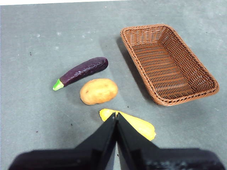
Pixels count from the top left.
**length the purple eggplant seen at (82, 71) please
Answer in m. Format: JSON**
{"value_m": 0.16}

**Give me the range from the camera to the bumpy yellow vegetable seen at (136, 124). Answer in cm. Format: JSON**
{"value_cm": 35}

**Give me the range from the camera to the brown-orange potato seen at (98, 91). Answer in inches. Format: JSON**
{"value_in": 15}

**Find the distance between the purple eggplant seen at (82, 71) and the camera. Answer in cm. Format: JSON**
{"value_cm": 44}

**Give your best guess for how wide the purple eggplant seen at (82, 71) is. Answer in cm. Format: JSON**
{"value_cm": 4}

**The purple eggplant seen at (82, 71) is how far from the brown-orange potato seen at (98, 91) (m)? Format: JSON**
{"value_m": 0.09}

